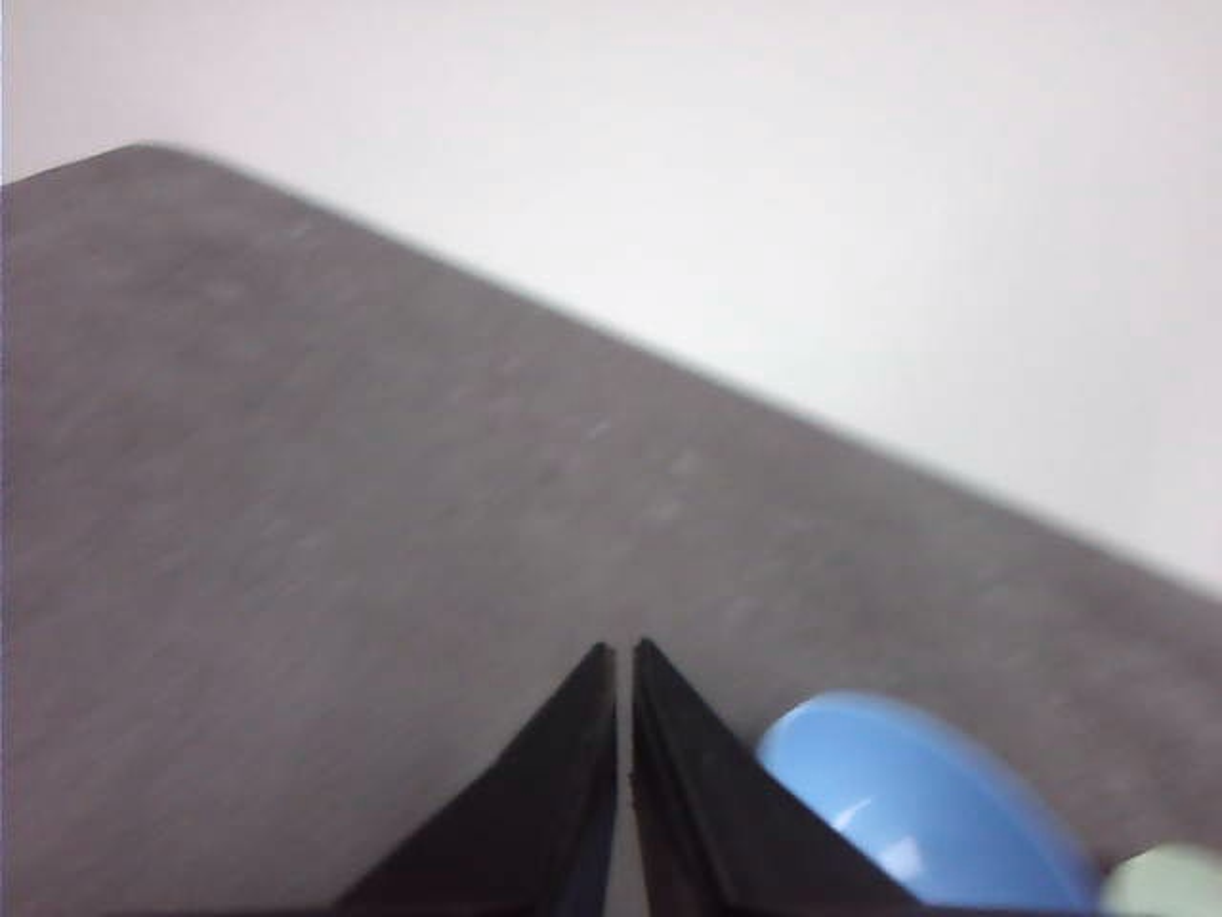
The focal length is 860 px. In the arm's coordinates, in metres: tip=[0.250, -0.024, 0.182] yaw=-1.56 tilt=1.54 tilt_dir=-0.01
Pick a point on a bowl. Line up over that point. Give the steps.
Bowl: at (915, 801)
Where the gripper would land: below the image
Offset right in the image ≈ 0.178 m
Offset up in the image ≈ 0.163 m
Image right, in the arm's axes = (cos(yaw), sin(yaw)) = (cos(-1.56), sin(-1.56)) = (0.011, -1.000)
Image up, in the arm's axes = (-sin(yaw), cos(yaw)) = (1.000, 0.011)
Move = offset right · image right + offset up · image up = 0.178 · (0.011, -1.000) + 0.163 · (1.000, 0.011) = (0.165, -0.176) m
New position = tip + move = (0.250, -0.024) + (0.165, -0.176) = (0.415, -0.200) m
Distance to move = √(0.165² + (-0.176)²) = 0.241 m
Lined up before moving (within 0.02 m)? 0.241 ≥ 0.02, so no
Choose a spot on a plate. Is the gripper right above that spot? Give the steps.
Plate: at (1169, 883)
Where the gripper would land: below the image
Offset right in the image ≈ 0.333 m
Offset up in the image ≈ 0.190 m
Image right, in the arm's axes = (cos(yaw), sin(yaw)) = (cos(-1.56), sin(-1.56)) = (0.011, -1.000)
Image up, in the arm's axes = (-sin(yaw), cos(yaw)) = (1.000, 0.011)
Move = offset right · image right + offset up · image up = 0.333 · (0.011, -1.000) + 0.190 · (1.000, 0.011) = (0.194, -0.331) m
New position = tip + move = (0.250, -0.024) + (0.194, -0.331) = (0.444, -0.355) m
Distance to move = √(0.194² + (-0.331)²) = 0.384 m
Lined up (within 0.02 m)? 0.384 ≥ 0.02, so no
